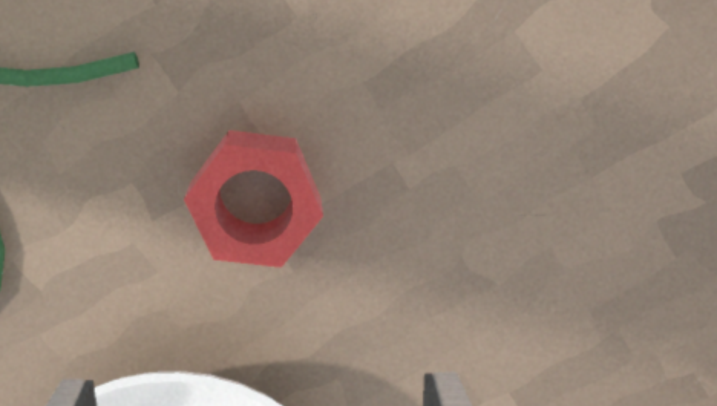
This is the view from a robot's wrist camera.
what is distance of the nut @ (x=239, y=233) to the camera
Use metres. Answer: The nut @ (x=239, y=233) sits about 0.261 m away.
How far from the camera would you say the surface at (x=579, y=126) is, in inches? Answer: Looks like 10.8 in.
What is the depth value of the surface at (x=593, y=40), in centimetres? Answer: Close to 26.5 cm.
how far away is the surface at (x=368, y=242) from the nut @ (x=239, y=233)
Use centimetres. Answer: Close to 4.7 cm.
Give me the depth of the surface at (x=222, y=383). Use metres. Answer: It's roughly 0.257 m from the lens.
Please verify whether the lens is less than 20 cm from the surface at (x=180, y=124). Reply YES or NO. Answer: NO
